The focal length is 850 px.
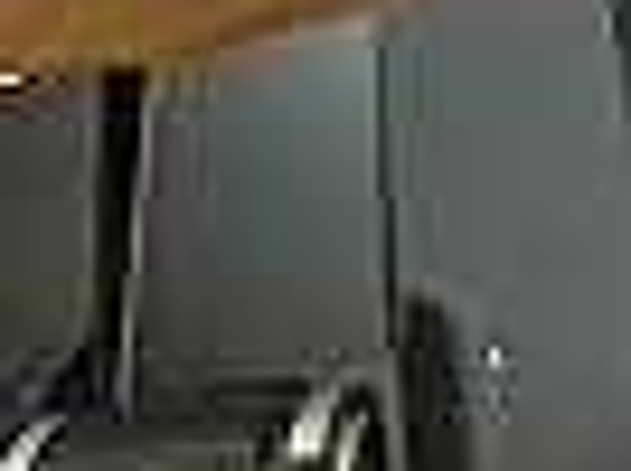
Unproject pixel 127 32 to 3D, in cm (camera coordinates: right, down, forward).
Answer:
(-19.3, -20.8, 88.5)

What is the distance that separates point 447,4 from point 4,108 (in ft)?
1.043

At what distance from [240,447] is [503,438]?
0.423 feet

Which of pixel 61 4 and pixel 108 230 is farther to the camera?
pixel 61 4

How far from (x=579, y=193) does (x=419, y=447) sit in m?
0.149

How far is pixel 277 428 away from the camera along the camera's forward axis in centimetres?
36.1

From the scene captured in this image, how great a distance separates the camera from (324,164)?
0.524m

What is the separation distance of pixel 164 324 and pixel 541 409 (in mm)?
245

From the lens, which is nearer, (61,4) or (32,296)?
(32,296)

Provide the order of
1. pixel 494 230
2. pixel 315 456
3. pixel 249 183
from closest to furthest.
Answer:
pixel 315 456
pixel 494 230
pixel 249 183

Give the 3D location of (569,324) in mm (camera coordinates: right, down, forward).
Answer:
(123, 44, 409)

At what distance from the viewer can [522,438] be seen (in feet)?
1.310

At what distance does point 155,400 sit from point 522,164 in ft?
0.851

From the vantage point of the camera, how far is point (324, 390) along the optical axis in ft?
1.227

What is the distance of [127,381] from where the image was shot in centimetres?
52.7

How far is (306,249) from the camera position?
1.666 ft

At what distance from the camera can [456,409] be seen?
41.2cm

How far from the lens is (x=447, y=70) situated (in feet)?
1.538

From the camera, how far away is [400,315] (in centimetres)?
43.7

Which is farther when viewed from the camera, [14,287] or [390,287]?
[14,287]

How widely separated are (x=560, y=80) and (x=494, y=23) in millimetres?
51

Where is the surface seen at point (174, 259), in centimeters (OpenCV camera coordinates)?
(-9.1, 1.6, 55.1)

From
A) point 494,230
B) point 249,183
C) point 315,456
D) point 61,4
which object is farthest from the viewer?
point 61,4
